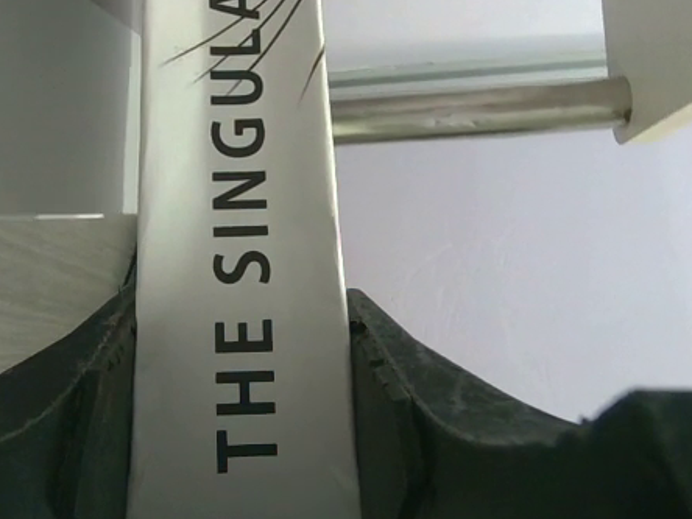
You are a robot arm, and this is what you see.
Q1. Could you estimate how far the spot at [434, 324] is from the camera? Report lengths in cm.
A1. 70.1

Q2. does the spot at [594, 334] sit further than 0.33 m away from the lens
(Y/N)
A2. Y

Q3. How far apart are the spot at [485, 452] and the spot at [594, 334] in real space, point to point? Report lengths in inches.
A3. 26.5

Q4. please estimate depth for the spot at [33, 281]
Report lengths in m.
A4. 0.399

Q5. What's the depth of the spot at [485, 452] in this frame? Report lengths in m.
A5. 0.059

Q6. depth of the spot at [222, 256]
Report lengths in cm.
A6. 11.1

